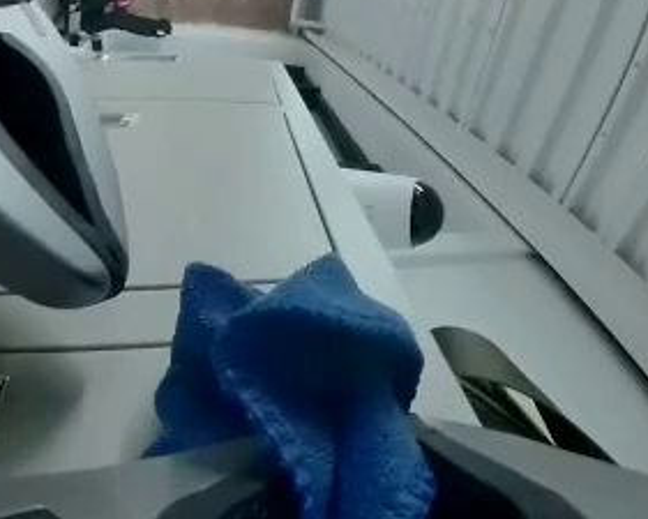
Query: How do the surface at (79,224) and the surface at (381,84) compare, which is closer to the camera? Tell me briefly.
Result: The surface at (79,224).
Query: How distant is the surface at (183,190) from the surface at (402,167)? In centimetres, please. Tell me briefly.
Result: ~175.2 centimetres
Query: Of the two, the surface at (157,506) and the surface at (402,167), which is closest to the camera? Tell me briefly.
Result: The surface at (157,506), it seems.
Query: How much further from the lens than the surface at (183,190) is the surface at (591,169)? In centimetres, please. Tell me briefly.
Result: About 76.0 centimetres further away.
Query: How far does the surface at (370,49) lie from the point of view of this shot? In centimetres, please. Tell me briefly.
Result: The camera is 272.9 centimetres from the surface at (370,49).
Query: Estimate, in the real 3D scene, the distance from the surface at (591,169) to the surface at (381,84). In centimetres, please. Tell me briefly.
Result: 174.3 centimetres
